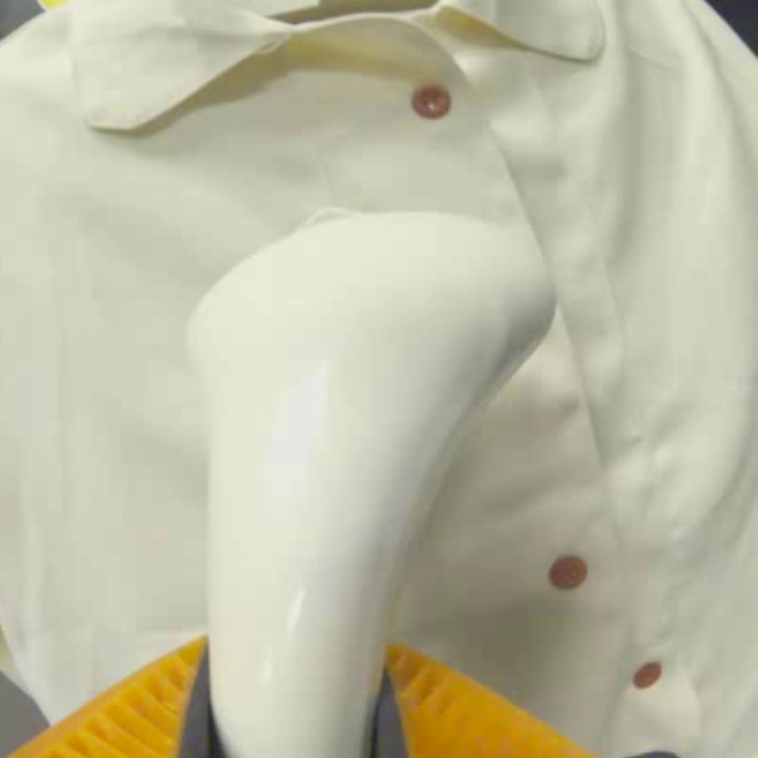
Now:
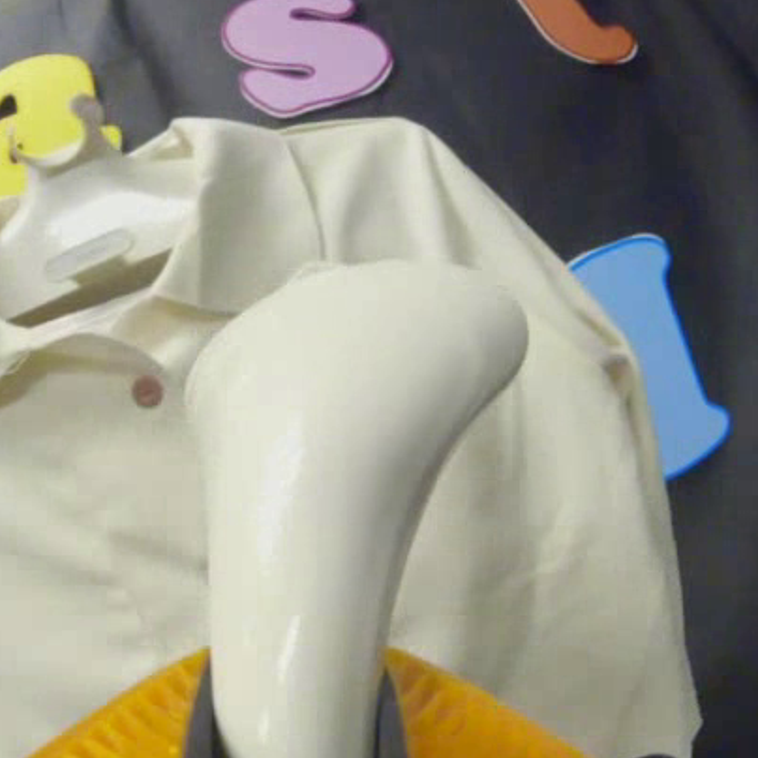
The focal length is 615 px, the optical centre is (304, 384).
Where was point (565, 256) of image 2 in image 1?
hidden
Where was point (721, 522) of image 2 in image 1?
out of view
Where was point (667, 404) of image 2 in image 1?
hidden
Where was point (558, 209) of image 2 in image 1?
hidden
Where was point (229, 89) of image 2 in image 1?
out of view
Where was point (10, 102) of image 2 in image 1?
out of view
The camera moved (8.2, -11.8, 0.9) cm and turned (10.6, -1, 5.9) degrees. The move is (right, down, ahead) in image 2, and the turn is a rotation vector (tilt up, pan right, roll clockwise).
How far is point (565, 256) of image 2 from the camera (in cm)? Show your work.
Same point in image 1: hidden, so can't triangulate
Depth ≈ 62.2 cm
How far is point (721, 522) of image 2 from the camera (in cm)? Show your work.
Same point in image 1: out of view, so can't triangulate
Depth ≈ 56.1 cm
